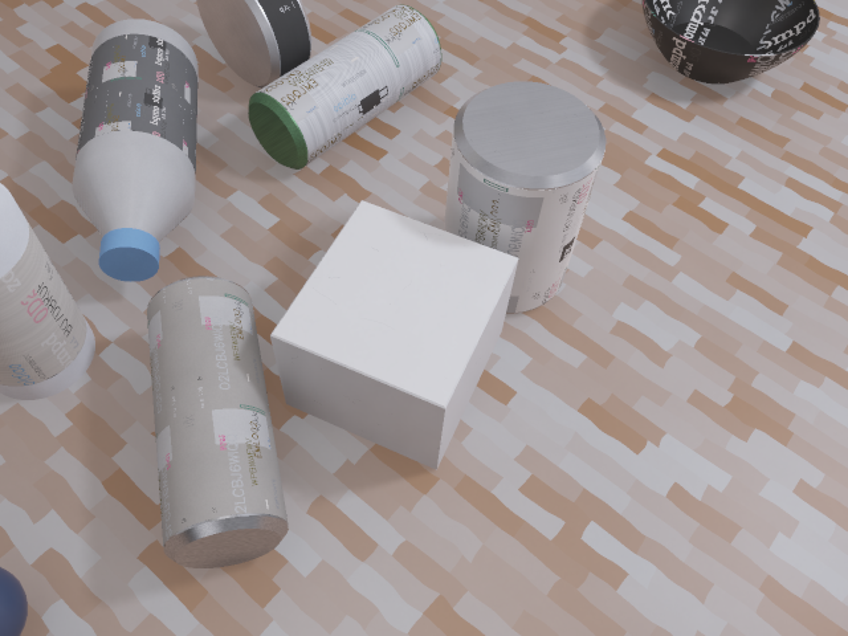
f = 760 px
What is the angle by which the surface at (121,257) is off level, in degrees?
90°
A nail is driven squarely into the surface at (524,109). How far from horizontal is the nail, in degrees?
90°
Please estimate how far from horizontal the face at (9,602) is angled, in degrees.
66°
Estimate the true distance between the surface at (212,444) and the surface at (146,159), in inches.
7 inches
